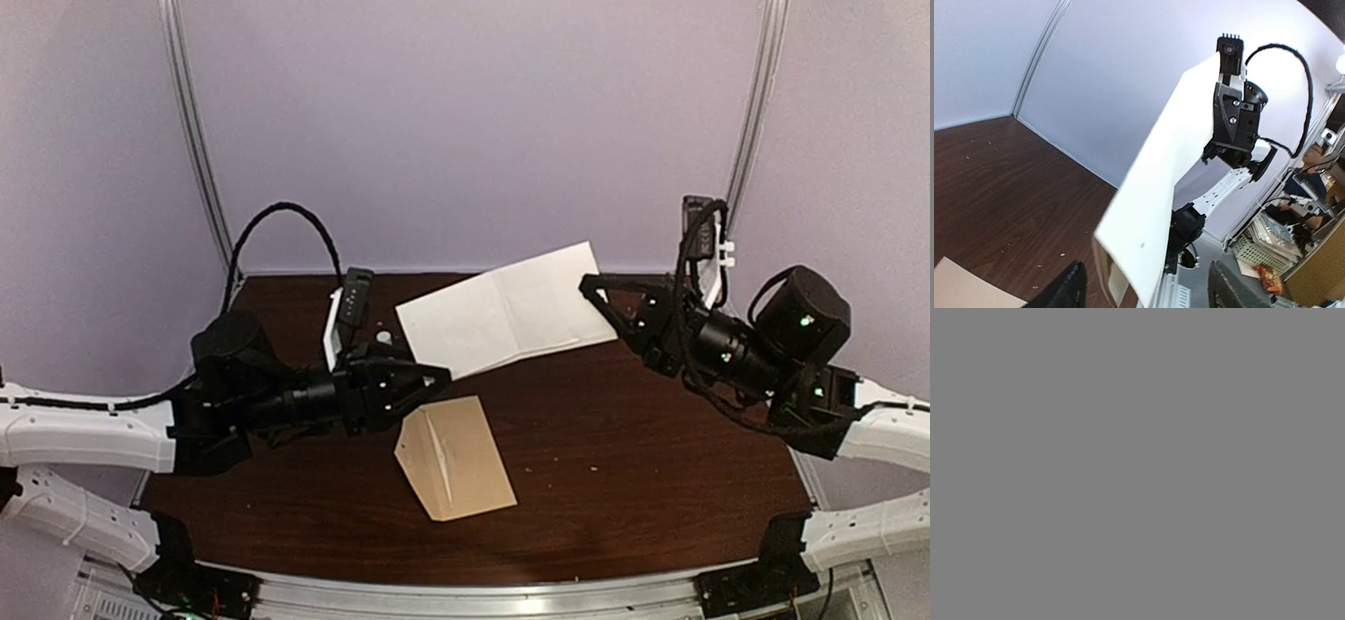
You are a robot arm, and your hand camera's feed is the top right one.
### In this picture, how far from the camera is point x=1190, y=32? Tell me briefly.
From where the picture was taken, point x=1190, y=32 is about 610 millimetres away.

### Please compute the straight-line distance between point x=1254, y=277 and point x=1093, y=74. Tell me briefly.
Point x=1254, y=277 and point x=1093, y=74 are 942 millimetres apart.

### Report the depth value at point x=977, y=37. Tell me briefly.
The range from the camera to point x=977, y=37 is 423 millimetres.

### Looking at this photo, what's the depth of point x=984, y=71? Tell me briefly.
From where the picture was taken, point x=984, y=71 is about 529 millimetres away.

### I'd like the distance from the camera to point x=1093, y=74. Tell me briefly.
Point x=1093, y=74 sits 706 millimetres from the camera.

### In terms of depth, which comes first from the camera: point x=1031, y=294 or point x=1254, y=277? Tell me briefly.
Between point x=1031, y=294 and point x=1254, y=277, the lens is nearest to point x=1031, y=294.

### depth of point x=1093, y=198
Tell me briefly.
Point x=1093, y=198 appears at a camera distance of 617 millimetres.

